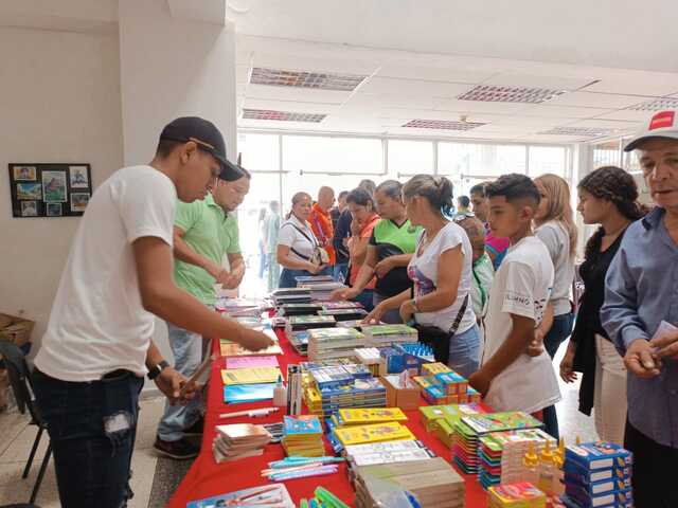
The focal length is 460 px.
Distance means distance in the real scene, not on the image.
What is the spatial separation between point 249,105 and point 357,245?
351cm

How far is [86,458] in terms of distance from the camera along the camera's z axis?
46.9 inches

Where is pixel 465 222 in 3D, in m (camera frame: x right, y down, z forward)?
(0.79, -0.20, 2.84)

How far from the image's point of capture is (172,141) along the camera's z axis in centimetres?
126

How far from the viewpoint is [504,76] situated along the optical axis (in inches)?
193

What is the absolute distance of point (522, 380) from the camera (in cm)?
160

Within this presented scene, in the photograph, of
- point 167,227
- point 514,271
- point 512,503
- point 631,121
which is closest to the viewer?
point 512,503

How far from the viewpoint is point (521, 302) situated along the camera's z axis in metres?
1.51

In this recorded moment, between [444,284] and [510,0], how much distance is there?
2839mm

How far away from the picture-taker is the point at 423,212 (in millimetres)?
2117

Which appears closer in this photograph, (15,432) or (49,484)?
(49,484)

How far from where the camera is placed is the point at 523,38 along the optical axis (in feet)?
13.4

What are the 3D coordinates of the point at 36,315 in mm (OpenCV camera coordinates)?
(-2435, 499, 3666)

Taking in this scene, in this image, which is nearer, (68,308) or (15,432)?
(68,308)

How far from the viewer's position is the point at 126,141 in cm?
338

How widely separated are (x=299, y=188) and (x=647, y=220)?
7.37 m

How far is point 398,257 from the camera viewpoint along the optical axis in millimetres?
2684

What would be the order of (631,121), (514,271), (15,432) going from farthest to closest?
1. (631,121)
2. (15,432)
3. (514,271)

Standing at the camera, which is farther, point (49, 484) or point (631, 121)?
point (631, 121)

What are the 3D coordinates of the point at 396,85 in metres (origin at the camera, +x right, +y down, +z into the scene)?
(0.67, -1.95, 5.25)

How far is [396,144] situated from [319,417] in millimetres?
8022

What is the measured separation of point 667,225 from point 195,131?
4.51 feet

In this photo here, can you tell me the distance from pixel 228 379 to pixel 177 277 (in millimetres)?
934
